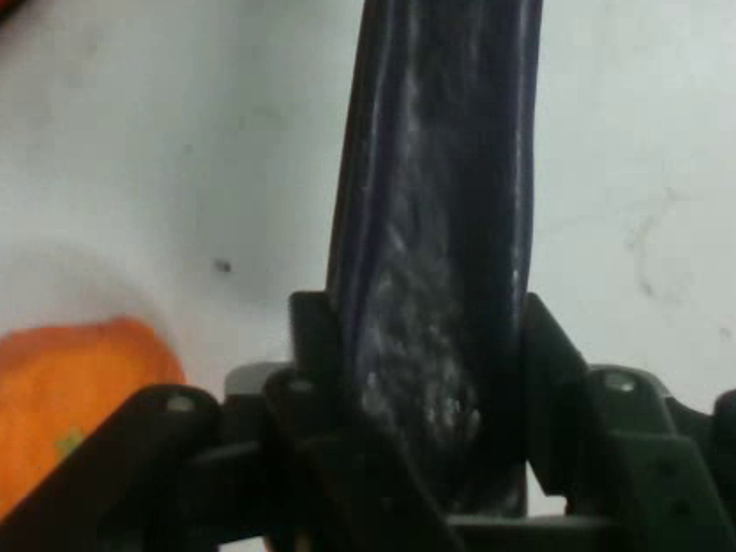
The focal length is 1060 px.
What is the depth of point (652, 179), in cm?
30.0
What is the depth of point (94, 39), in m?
0.304
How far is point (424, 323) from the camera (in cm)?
16.9
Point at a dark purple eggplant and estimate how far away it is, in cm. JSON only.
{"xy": [433, 233], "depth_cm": 17.1}
